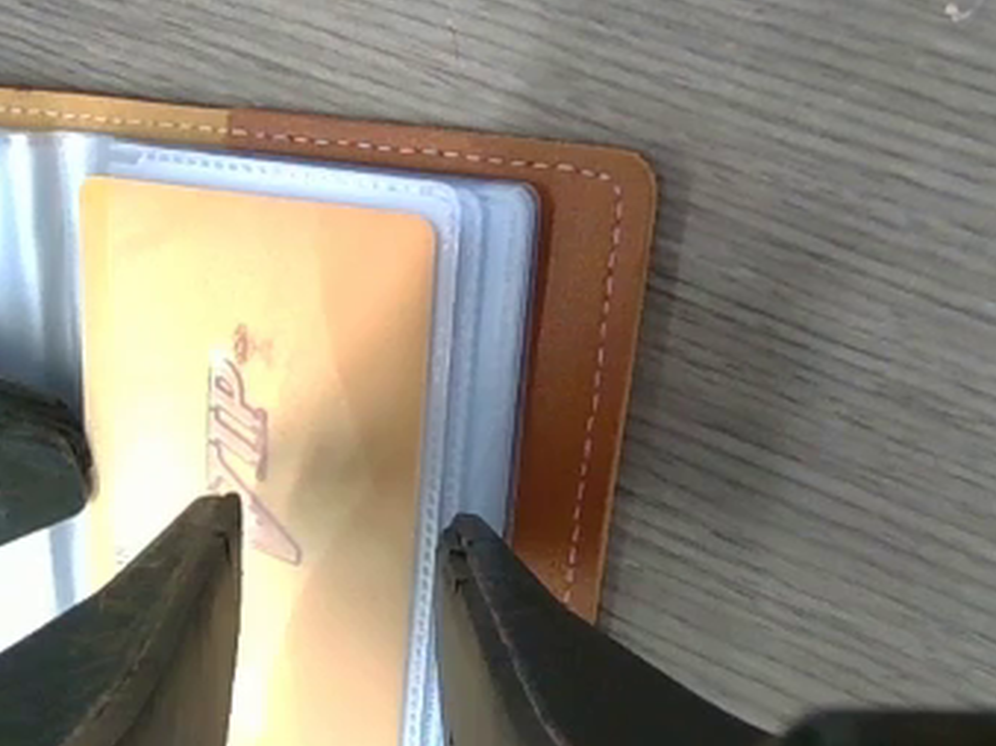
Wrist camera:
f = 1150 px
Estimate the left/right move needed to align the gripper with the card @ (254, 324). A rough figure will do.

left 0.01 metres

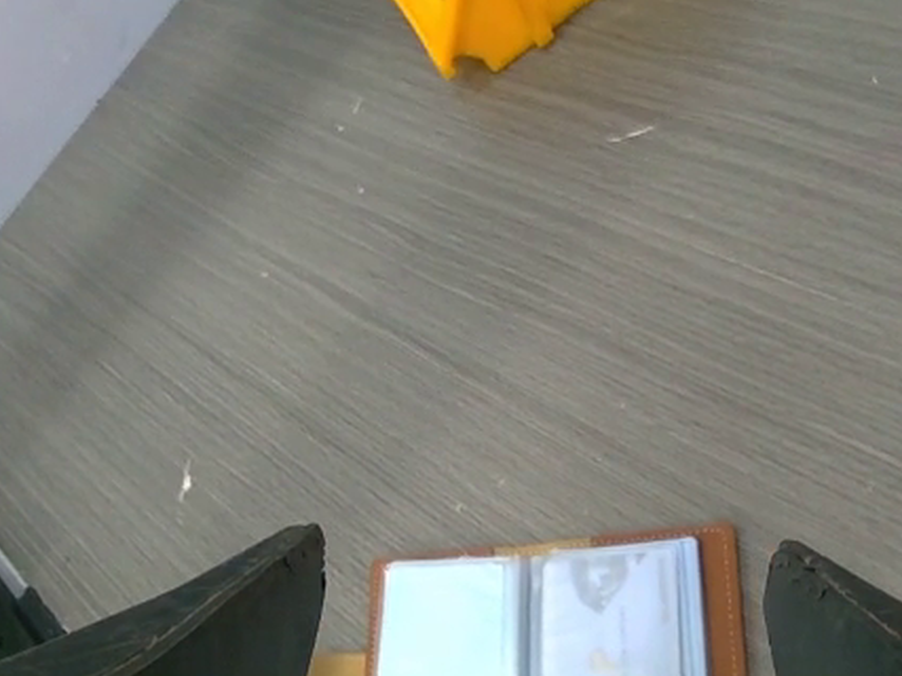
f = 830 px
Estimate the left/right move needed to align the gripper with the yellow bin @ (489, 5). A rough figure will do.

left 0.03 metres

